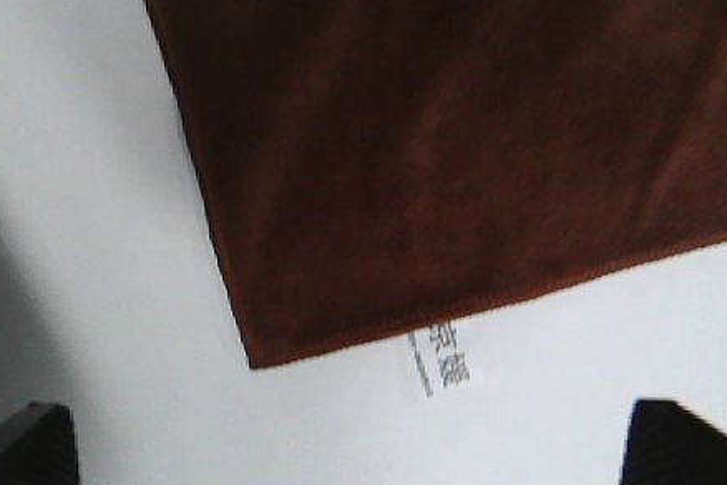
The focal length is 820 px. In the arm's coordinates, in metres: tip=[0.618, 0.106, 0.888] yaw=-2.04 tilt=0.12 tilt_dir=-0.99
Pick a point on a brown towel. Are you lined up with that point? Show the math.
Brown towel: pixel (465, 98)
Spot straight below the gripper: (313, 221)
Error right in the picture: about 0.049 m
Error up in the picture: about 0.041 m
Picture right, in the arm's axes = (cos(yaw), sin(yaw)) = (cos(-2.04), sin(-2.04)) = (-0.452, -0.892)
Picture up, in the arm's axes = (-sin(yaw), cos(yaw)) = (0.892, -0.452)
Move = error right * picture right + error up * picture up = 0.049 * (-0.452, -0.892) + 0.041 * (0.892, -0.452) = (0.014, -0.062) m
Target = tip + move = (0.618, 0.106) + (0.014, -0.062) = (0.632, 0.044) m
Length of the move = sqrt(0.014^2 + (-0.062)^2) = 0.064 m
Lined up (within 0.02 m)? 0.064 >= 0.02, so no
